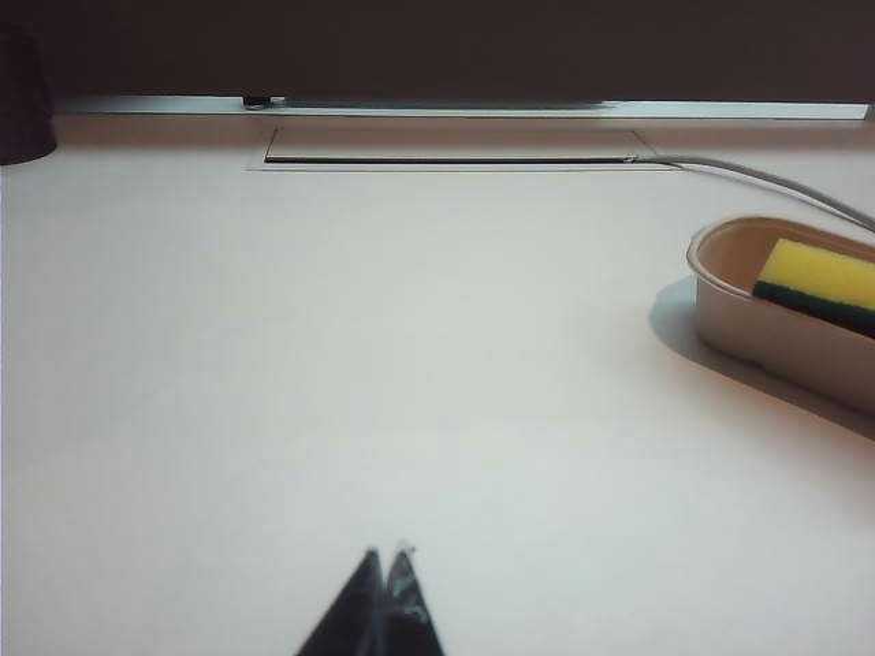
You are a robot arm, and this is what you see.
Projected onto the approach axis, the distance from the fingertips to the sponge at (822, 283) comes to 21.0 cm.
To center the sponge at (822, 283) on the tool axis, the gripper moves 18.6 cm to the right and 4.7 cm down.
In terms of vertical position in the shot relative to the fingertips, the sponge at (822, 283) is further up.
